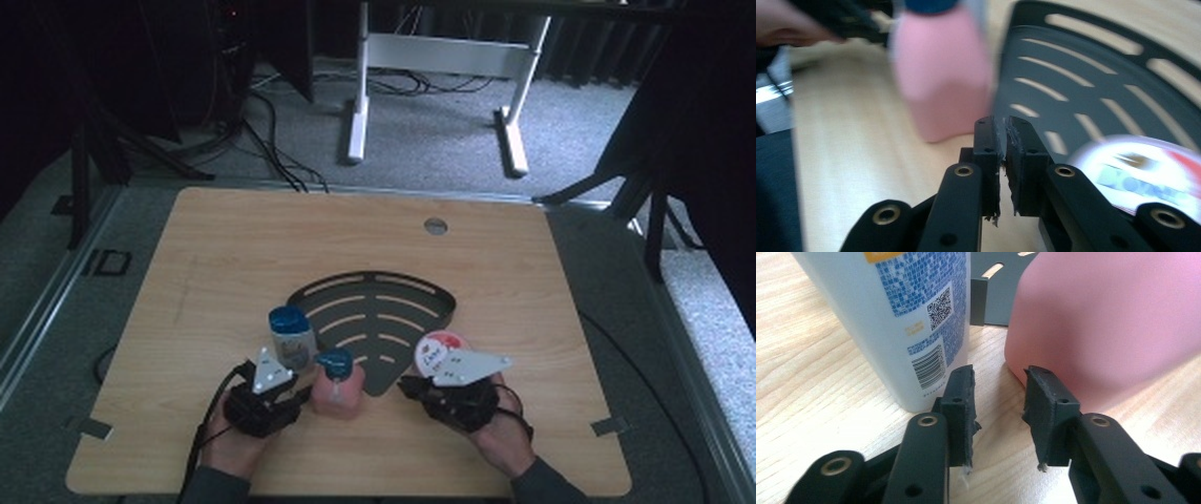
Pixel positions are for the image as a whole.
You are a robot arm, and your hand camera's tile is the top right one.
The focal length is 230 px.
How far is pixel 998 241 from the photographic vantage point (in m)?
0.158

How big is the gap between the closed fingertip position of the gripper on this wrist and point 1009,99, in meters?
0.132

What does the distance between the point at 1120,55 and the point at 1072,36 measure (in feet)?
0.212

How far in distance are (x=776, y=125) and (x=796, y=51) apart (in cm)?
96.8

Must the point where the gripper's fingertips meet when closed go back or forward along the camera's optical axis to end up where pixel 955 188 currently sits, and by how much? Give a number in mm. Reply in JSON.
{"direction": "back", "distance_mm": 48}

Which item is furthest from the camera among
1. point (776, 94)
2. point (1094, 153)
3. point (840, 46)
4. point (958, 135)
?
point (776, 94)

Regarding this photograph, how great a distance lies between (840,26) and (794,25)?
0.251 ft

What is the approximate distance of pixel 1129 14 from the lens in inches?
13.78

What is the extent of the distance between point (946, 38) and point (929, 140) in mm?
92

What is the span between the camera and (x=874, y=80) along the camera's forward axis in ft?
0.835

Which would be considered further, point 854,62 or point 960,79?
point 854,62

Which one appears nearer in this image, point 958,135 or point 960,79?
point 960,79

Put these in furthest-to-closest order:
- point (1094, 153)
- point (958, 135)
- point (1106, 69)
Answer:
point (1106, 69)
point (958, 135)
point (1094, 153)

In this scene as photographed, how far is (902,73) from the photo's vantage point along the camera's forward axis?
0.152 m

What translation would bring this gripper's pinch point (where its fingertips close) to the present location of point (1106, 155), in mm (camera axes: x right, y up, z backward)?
(60, -8, -10)

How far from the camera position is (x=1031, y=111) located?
0.745ft

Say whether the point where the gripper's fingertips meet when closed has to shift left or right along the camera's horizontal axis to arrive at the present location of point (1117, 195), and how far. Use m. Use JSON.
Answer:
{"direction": "right", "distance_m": 0.058}

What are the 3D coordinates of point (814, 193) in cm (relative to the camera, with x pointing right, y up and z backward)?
(-12.9, -5.3, -17.8)

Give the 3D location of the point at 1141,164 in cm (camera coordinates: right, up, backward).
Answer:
(8.6, -2.0, -11.9)

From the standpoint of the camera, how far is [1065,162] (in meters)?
0.194

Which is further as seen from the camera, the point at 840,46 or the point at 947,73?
the point at 840,46

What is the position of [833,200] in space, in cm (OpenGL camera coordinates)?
(-11.1, -5.7, -17.5)

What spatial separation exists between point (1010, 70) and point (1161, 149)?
0.171 meters

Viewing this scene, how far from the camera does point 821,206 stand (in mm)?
172

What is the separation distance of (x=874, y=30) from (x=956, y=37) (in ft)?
0.282

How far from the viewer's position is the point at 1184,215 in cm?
5.7

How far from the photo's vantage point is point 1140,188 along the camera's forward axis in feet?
0.365
